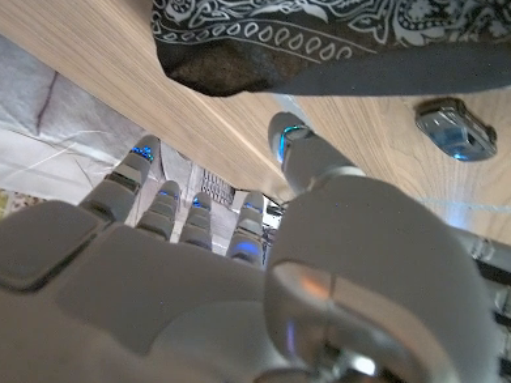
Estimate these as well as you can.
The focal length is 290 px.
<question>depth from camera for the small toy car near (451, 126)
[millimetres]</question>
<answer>Around 215mm.</answer>
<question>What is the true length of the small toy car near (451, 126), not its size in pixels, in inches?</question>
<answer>Around 2.7in.</answer>
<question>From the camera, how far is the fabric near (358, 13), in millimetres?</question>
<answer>Around 160mm.</answer>
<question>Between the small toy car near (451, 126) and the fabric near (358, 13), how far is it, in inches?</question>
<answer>Around 4.6in.</answer>
